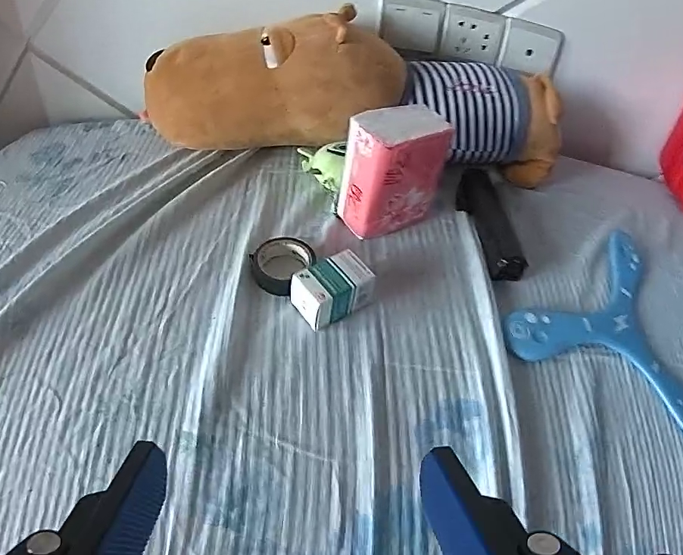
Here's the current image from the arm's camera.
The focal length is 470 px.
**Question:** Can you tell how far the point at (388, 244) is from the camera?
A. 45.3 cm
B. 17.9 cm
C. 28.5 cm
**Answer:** A

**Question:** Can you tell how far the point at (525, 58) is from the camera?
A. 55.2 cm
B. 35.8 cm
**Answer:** A

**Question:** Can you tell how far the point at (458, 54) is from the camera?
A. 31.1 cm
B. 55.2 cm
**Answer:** B

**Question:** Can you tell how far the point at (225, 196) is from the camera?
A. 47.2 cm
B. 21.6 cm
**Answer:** A

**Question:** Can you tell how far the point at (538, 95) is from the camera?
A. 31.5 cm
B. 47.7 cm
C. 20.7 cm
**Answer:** B

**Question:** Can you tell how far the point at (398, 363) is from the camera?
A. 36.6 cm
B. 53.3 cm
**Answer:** A

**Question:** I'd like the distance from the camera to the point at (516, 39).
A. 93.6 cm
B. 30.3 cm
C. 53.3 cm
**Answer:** C

